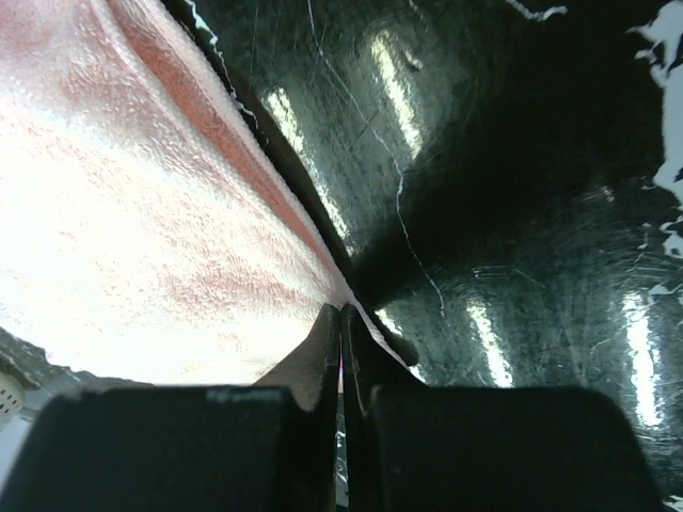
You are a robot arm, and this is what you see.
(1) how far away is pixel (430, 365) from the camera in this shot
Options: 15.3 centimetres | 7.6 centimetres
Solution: 15.3 centimetres
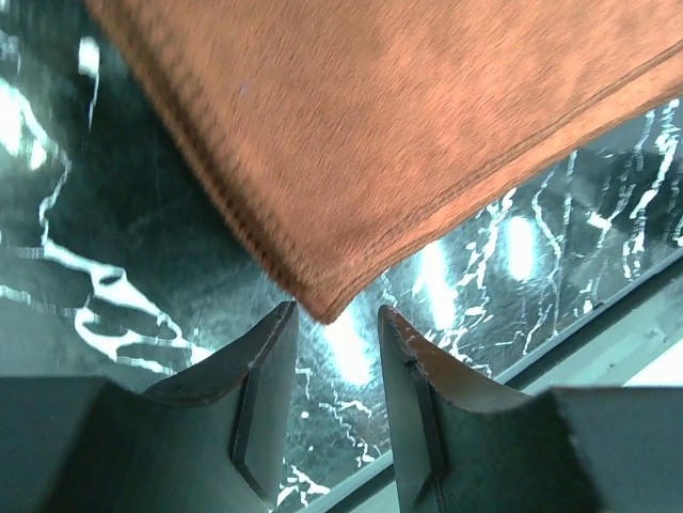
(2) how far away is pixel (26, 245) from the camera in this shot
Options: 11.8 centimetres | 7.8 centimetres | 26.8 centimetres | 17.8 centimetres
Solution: 11.8 centimetres
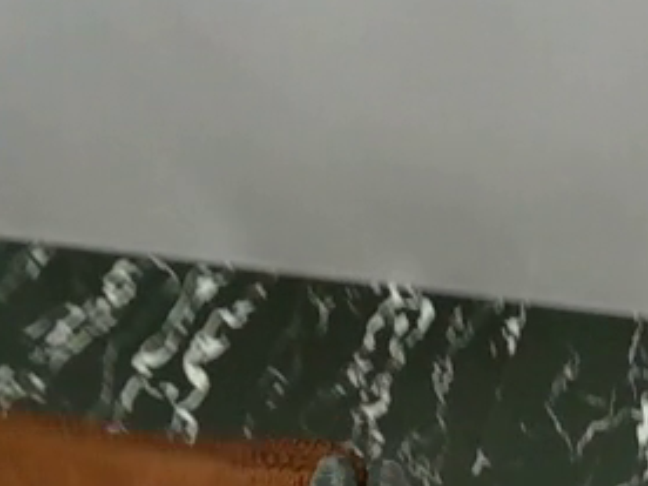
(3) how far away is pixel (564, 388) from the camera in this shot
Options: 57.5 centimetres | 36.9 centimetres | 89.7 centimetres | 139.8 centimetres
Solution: 57.5 centimetres
